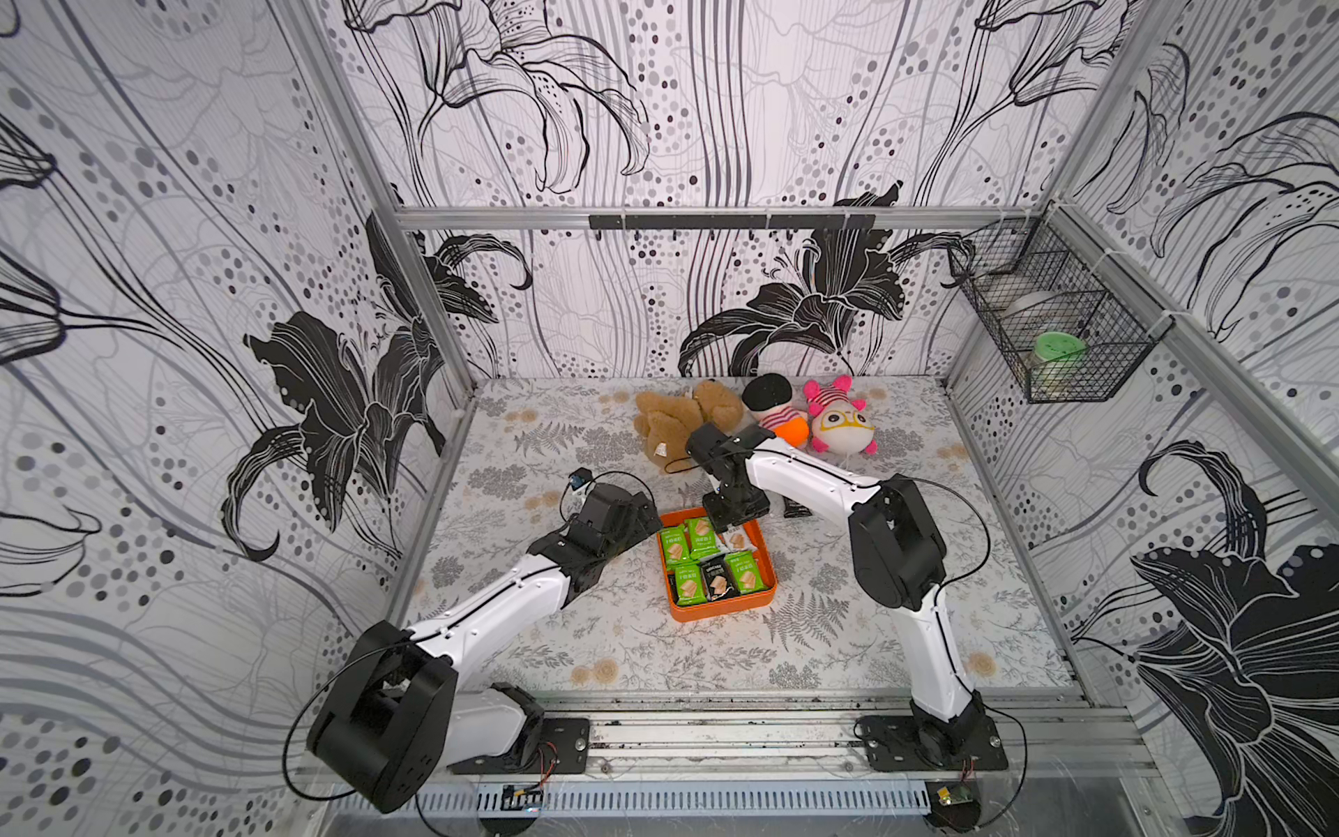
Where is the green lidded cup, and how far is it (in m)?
(1054, 374), 0.833 m
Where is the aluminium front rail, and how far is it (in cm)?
(713, 732), 76.8 cm
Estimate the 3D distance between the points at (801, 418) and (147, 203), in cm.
101.4
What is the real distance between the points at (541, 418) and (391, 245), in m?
0.445
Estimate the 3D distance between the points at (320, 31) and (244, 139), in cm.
22.7
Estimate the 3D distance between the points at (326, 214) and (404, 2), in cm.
31.8
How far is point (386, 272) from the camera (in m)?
0.950
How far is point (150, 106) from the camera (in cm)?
52.1
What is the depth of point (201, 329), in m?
0.580
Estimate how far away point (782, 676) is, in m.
0.818
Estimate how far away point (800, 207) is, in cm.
94.9
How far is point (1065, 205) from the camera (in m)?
0.889
